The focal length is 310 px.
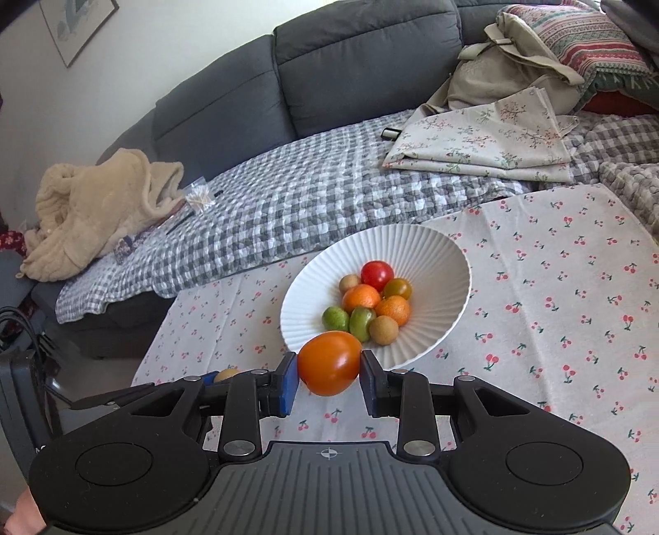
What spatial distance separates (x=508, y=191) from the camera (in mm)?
356

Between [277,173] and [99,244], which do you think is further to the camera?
[99,244]

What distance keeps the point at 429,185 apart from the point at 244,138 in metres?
0.728

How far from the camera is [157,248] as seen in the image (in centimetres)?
68.5

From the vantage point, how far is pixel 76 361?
138.3 cm

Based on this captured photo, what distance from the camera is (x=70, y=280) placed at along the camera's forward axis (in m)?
1.072

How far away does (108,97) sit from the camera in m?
1.054

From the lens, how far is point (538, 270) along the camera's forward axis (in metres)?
0.286

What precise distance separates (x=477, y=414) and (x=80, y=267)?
144.9 centimetres

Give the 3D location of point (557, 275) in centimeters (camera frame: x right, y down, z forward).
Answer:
(24.7, -1.1, 26.9)

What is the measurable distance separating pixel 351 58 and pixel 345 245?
2.171 ft

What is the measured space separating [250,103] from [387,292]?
85.6cm

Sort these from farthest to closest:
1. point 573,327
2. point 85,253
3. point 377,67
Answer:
point 85,253 → point 377,67 → point 573,327

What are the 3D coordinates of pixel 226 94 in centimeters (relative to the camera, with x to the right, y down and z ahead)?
(-35.6, -65.4, 86.2)

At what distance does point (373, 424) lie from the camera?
257 millimetres

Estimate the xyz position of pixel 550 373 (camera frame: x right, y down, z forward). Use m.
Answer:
(0.192, 0.077, 0.210)

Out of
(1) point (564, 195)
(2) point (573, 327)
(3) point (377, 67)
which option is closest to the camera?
(2) point (573, 327)

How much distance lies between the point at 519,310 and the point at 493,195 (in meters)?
0.175

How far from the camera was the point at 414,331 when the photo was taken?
11.15 inches

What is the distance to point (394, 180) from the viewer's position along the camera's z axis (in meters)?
0.452

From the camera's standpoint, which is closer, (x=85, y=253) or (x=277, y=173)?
(x=277, y=173)

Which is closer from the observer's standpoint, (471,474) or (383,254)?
(471,474)

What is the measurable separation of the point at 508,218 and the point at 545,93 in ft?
0.944
